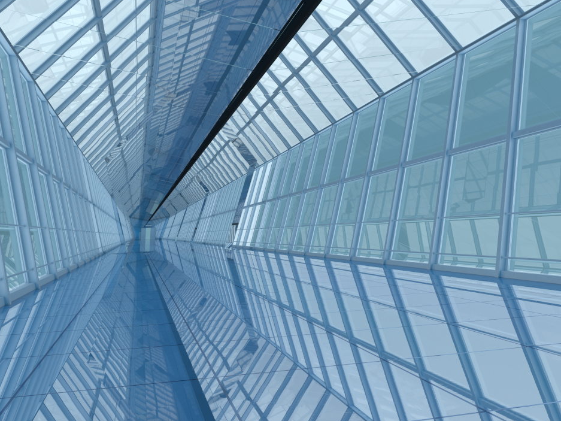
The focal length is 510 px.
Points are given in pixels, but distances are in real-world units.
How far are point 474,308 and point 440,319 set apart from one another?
2.54ft

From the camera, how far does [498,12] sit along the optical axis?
826 centimetres

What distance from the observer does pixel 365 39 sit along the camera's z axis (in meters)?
8.24

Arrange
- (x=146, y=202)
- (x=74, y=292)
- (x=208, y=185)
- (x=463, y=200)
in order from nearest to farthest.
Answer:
1. (x=74, y=292)
2. (x=208, y=185)
3. (x=463, y=200)
4. (x=146, y=202)

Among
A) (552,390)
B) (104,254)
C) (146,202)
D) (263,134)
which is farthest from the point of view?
(146,202)

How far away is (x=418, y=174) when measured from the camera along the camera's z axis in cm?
3842

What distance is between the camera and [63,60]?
10.3 m

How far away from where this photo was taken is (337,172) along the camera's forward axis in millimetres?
35503

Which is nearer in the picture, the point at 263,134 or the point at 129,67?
the point at 129,67

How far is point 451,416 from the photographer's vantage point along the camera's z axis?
2437mm

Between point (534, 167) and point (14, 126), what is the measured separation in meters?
41.1

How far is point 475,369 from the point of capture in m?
3.16

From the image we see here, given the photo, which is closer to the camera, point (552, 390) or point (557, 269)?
point (552, 390)

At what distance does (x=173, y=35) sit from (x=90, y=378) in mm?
5969

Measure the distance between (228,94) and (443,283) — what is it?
5709mm

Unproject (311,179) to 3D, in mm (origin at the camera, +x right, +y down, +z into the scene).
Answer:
(2187, -2174, 36495)

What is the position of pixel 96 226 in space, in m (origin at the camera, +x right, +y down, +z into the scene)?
(-8.28, 0.61, 24.00)

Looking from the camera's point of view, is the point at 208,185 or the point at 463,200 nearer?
the point at 208,185

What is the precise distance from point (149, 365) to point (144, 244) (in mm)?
48882

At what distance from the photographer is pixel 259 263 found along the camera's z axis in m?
14.0

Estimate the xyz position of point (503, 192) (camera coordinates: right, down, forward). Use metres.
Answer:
(3.66, -0.30, 8.58)

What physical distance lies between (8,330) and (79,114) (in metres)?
11.8

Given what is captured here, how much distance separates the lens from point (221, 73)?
30.8 feet
